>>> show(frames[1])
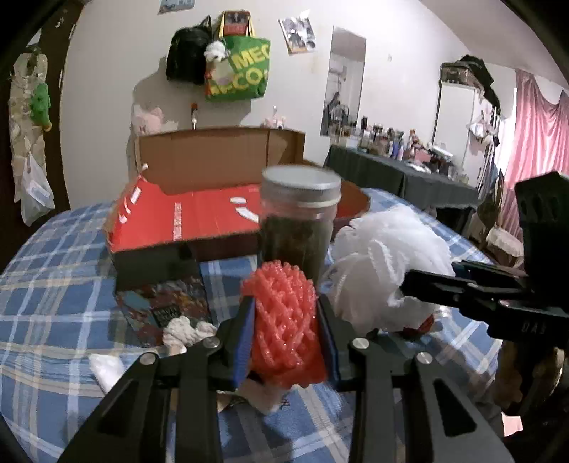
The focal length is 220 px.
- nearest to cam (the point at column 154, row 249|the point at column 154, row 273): The point at column 154, row 273
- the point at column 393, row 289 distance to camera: 0.124 m
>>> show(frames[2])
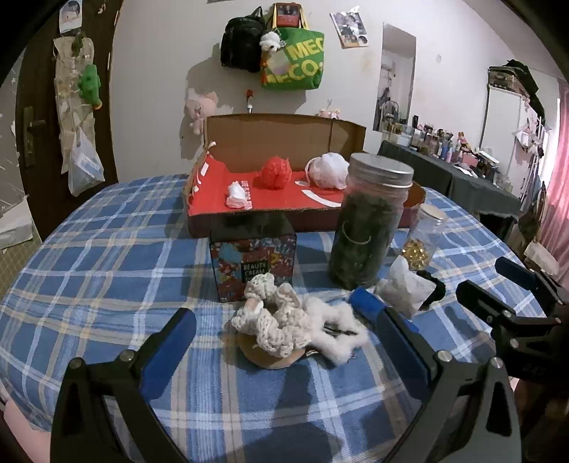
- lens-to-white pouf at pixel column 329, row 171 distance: 0.397 m
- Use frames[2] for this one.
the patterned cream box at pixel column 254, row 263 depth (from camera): 0.175 m
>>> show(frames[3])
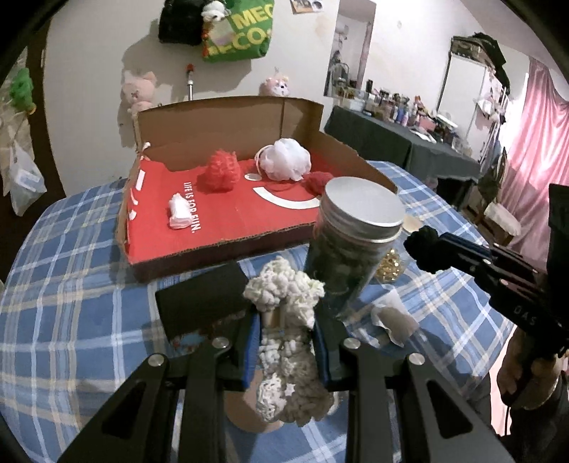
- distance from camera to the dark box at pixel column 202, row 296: 0.134 m
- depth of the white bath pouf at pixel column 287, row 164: 0.346 m
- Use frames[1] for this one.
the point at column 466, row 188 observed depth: 1.149 m
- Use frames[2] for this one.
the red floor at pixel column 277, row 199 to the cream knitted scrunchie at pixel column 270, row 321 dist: 0.264 m
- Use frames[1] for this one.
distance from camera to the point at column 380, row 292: 0.128 m
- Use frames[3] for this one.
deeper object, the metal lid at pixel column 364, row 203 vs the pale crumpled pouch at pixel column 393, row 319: The pale crumpled pouch
